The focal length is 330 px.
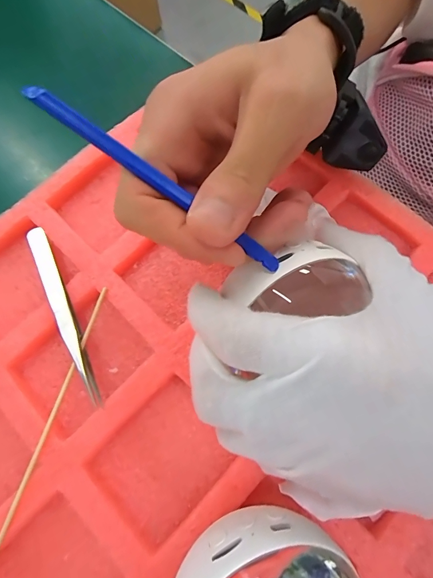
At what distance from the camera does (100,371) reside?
0.629 ft

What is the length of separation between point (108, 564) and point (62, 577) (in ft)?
0.078

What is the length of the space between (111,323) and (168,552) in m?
0.118

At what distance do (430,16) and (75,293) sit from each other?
344 mm

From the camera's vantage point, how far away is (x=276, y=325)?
4.47 inches

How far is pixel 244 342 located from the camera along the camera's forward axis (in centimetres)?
11.2

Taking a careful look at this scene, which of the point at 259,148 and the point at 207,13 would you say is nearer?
the point at 259,148

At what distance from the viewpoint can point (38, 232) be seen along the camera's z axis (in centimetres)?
20.7

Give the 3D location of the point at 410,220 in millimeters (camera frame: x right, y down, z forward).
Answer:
(122, -43, 202)

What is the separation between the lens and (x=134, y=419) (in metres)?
0.185

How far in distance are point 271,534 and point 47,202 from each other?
21.6cm

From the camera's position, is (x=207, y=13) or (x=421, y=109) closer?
(x=421, y=109)

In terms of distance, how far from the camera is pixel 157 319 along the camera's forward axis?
7.55 inches

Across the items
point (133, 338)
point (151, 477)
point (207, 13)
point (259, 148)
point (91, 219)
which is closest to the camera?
point (259, 148)

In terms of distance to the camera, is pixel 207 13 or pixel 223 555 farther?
pixel 207 13

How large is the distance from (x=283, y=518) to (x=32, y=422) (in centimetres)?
13.2

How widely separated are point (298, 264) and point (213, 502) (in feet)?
0.409

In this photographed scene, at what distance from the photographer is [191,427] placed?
0.184 m

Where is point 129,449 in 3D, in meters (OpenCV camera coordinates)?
(-0.047, 0.086, 0.182)

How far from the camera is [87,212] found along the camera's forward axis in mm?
225

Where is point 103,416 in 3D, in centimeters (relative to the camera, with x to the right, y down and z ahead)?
(-5.9, 6.7, 17.7)

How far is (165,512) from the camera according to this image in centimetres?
17.3

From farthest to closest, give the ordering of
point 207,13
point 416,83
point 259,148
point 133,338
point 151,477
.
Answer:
point 207,13 → point 416,83 → point 133,338 → point 151,477 → point 259,148
